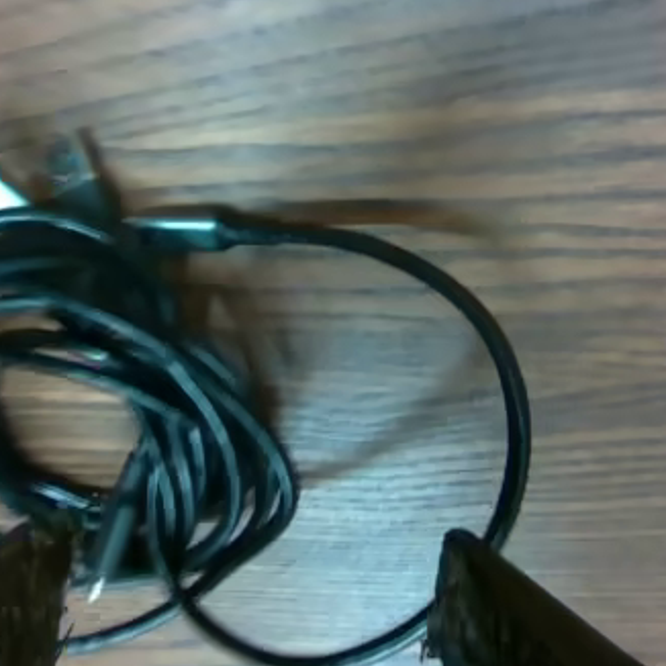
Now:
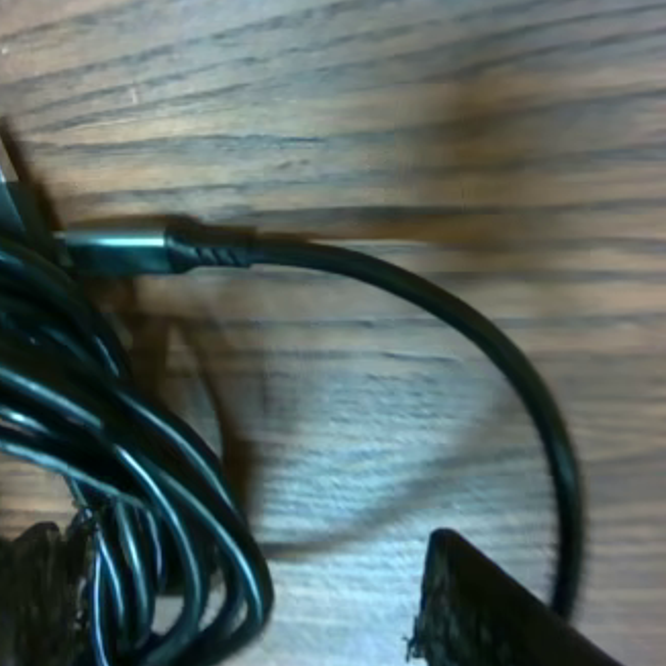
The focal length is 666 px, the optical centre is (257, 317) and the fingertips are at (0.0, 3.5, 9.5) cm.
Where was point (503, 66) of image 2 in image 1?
[470, 96]
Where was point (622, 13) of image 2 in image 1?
[560, 58]
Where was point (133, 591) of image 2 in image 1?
[181, 504]
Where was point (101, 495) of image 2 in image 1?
[162, 423]
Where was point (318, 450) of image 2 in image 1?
[327, 393]
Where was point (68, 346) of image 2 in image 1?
[139, 302]
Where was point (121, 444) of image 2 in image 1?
[184, 376]
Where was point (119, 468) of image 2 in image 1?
[182, 396]
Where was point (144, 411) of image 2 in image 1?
[198, 353]
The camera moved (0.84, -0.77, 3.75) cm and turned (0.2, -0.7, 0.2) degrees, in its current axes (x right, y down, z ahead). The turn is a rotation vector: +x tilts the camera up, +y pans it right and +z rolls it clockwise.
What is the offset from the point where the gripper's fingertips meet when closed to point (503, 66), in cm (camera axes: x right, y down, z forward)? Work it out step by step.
Match in image 1: (470, 96)
Lens distortion: small
With the camera's turn undone = (470, 96) rotated by (-0.2, 0.7, -0.2) degrees = (478, 97)
Disparity in y = 97 - 66 = 31 px
Pixels from centre = 97 - 317 = -220 px
Depth = (focal length × move down - pixels from centre × move ahead) / disparity = (666 × (-0.77) - (-220) × 3.75) / 31 = (-512.82 - (-825)) / 31 = 312.18 / 31 = 10.1 cm
Right of the camera = (x - centre x) × depth / focal length = (503 - 257) × 10.1 / 666 = 3.7 cm
Down from the camera = (y - centre y) × depth / focal length = (66 - 317) × 10.1 / 666 = -3.8 cm
Offset = (right, down, depth) - fingertips = (3.7, -3.8, 10.1) - (0.0, 3.5, 9.5) = (3.7, -7.3, 0.6) cm
If I closed now, would that point be between the fingertips? no
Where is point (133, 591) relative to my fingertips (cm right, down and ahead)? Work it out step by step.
Match in image 1: (181, 504)
Lens distortion: small
With the camera's turn undone = (181, 504) rotated by (-0.2, 0.7, -0.2) degrees = (190, 507)
Disparity in y = 507 - 591 = -84 px
Pixels from centre = 507 - 317 = 190 px
Depth = (focal length × move down - pixels from centre × move ahead) / disparity = (666 × (-0.77) - 190 × 3.75) / (-84) = (-512.82 - 712.5) / (-84) = -1225.32 / (-84) = 14.6 cm
Right of the camera = (x - centre x) × depth / focal length = (133 - 257) × 14.6 / 666 = -2.7 cm
Down from the camera = (y - centre y) × depth / focal length = (591 - 317) × 14.6 / 666 = 6.0 cm
Offset = (right, down, depth) - fingertips = (-2.7, 6.0, 14.6) - (0.0, 3.5, 9.5) = (-2.7, 2.5, 5.1) cm
If I closed now, would that point be between the fingertips? no
